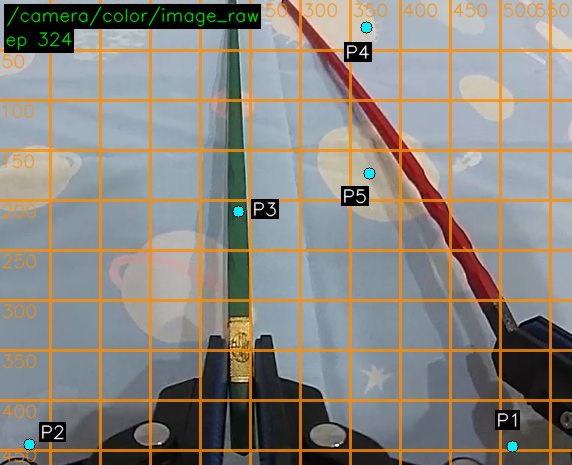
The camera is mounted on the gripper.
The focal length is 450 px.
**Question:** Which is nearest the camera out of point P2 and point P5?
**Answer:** point P2

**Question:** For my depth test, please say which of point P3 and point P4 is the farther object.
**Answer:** point P4

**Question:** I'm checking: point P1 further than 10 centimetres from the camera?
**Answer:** yes

